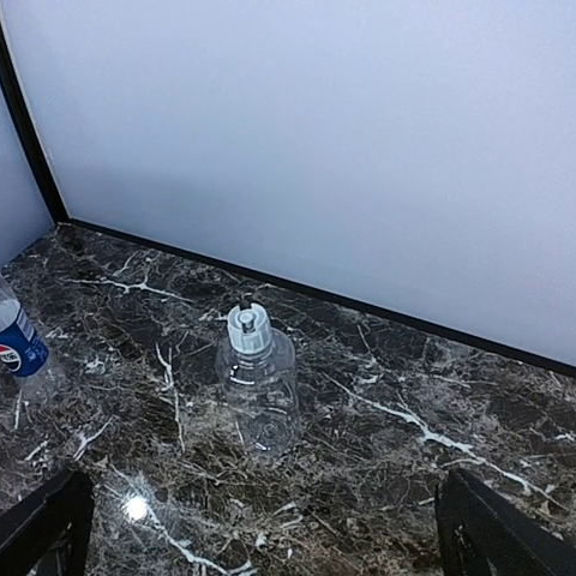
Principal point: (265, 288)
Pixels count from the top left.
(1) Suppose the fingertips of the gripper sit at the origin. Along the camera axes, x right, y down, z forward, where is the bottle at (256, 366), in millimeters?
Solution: (-7, 9, 227)
